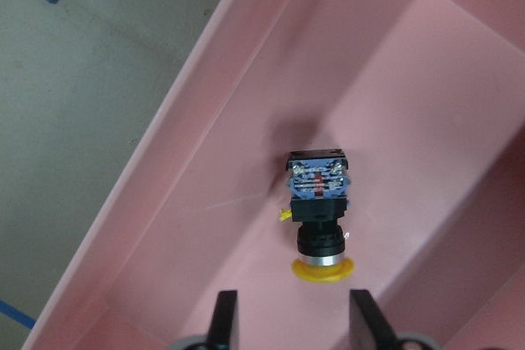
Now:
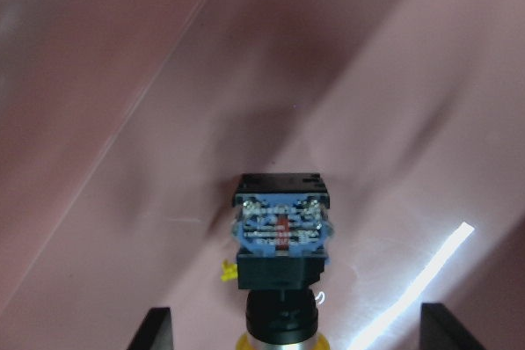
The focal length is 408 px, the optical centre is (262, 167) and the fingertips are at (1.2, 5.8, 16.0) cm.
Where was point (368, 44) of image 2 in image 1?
[368, 62]
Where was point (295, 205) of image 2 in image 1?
[326, 166]
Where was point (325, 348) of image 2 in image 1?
[350, 263]
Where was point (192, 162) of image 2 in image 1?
[256, 146]
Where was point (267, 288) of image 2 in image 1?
[311, 221]
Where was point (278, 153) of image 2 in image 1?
[313, 138]
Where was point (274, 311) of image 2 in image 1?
[315, 235]
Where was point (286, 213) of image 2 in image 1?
[320, 171]
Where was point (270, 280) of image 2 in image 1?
[312, 214]
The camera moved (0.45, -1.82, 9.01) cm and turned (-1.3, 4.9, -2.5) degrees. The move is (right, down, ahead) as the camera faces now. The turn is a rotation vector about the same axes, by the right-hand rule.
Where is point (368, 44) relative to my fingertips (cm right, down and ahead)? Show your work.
In image 1: (368, 62)
Lens distortion: small
Without the rotation = (368, 62) rotated by (1.3, -4.9, 2.5) degrees = (337, 58)
Parallax in x = 337 - 368 = -31 px
Pixels from centre = 337 - 262 = 75 px
Depth = (focal length × move right - pixels from centre × move ahead) / parallax = (408 × 0.45 - 75 × 9.01) / (-31) = (183.6 - 675.75) / (-31) = -492.15 / (-31) = 15.9 cm
Right of the camera = (x - centre x) × depth / focal length = (368 - 262) × 15.9 / 408 = 4.1 cm
Down from the camera = (y - centre y) × depth / focal length = (44 - 167) × 15.9 / 408 = -4.8 cm
From the fingertips = (right, down, depth) - fingertips = (4.1, -4.8, 15.9) - (1.2, 5.8, 16.0) = (2.9, -10.6, -0.1) cm
Between the fingers? no
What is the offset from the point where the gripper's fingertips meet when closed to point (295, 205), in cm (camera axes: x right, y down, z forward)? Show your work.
In image 1: (326, 166)
Lens distortion: small
Without the rotation = (326, 166) rotated by (1.3, -4.9, 2.5) degrees = (291, 159)
Parallax in y = 159 - 205 = -46 px
Pixels from centre = 159 - 167 = -8 px
Depth = (focal length × move down - pixels from centre × move ahead) / parallax = (408 × (-1.82) - (-8) × 9.01) / (-46) = (-742.56 - (-72.08)) / (-46) = -670.48 / (-46) = 14.6 cm
Right of the camera = (x - centre x) × depth / focal length = (295 - 262) × 14.6 / 408 = 1.2 cm
Down from the camera = (y - centre y) × depth / focal length = (205 - 167) × 14.6 / 408 = 1.4 cm
From the fingertips = (right, down, depth) - fingertips = (1.2, 1.4, 14.6) - (1.2, 5.8, 16.0) = (0.0, -4.4, -1.4) cm
Between the fingers? no
